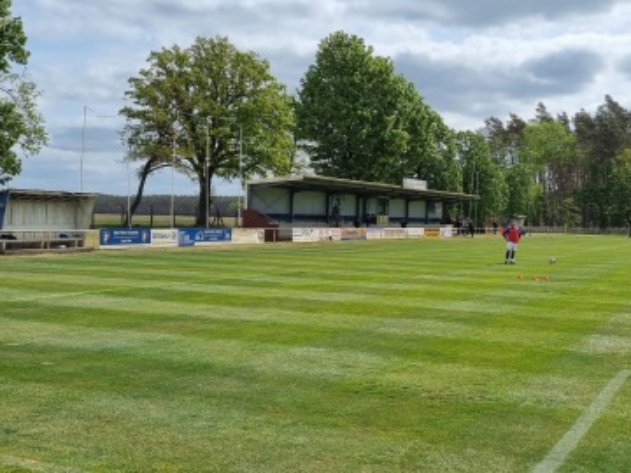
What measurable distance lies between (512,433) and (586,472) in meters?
1.08

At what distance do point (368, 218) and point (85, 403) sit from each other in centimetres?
6425

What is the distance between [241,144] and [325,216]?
43.3ft

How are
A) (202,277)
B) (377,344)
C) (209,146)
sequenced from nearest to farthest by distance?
(377,344) → (202,277) → (209,146)

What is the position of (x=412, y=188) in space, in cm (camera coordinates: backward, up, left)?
(-7129, 470, -949)

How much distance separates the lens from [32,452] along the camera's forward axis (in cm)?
607

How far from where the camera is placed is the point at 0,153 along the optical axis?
132 feet

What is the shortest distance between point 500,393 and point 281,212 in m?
55.9

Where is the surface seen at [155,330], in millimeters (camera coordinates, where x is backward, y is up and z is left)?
(-12545, -1555, 2638)

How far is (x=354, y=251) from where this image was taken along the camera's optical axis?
40949mm

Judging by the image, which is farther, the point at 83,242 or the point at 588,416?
the point at 83,242

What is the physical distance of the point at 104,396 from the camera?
7.98 meters

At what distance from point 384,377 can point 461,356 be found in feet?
6.04

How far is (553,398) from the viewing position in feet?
25.4

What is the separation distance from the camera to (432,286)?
2026 cm

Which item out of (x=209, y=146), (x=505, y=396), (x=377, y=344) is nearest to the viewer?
(x=505, y=396)

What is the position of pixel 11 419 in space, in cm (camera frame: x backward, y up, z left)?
(-708, -168, 278)

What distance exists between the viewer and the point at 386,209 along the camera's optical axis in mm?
76516

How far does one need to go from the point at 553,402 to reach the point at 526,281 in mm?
14955

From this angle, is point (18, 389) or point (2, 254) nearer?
point (18, 389)

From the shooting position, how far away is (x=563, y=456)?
19.1 ft

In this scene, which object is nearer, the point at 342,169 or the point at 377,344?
the point at 377,344

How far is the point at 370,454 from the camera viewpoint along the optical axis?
5.92m
